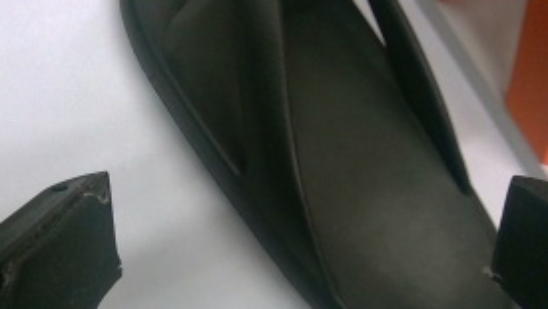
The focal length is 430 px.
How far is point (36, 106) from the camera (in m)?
0.218
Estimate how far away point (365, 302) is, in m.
0.186
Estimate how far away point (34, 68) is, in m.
0.223
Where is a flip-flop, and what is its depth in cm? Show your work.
Pixel: (321, 168)
Endpoints: (233, 206), (433, 79)
Size in pixels = √((433 - 233)² + (206 - 79)²) = 237 px
Actual size ≈ 11.1 cm
Depth = focal length · actual size / size in pixels = 430 · 11.1 / 237 = 20.1 cm
